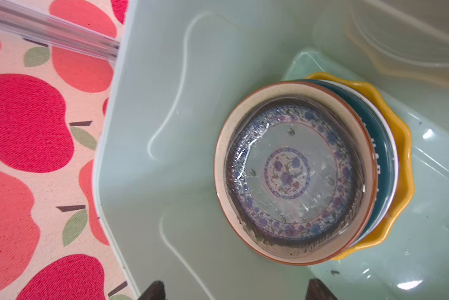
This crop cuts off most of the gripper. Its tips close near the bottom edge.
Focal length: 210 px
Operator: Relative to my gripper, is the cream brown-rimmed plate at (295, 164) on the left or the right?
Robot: Right!
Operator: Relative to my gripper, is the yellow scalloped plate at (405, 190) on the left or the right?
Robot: Right!
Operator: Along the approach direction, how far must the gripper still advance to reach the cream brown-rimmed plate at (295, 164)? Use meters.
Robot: 0.15m in the pointing direction.
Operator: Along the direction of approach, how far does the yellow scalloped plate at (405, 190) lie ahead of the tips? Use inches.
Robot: 4in from the fingertips.
